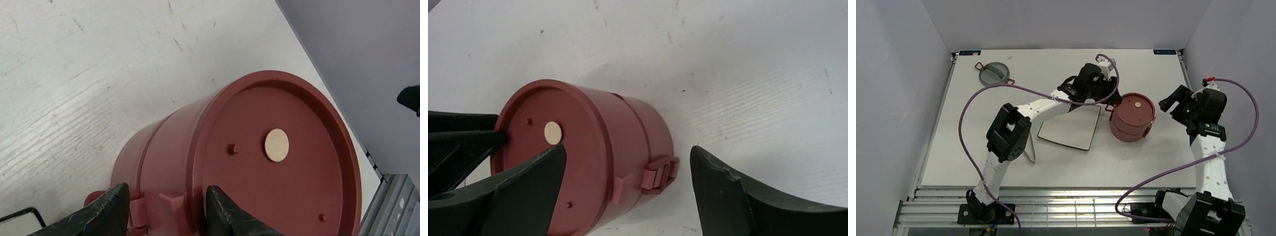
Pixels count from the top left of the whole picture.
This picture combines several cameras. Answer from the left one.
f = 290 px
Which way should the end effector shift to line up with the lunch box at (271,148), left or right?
Going by the photo, right.
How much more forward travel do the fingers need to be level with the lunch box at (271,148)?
Approx. 1.5 in.
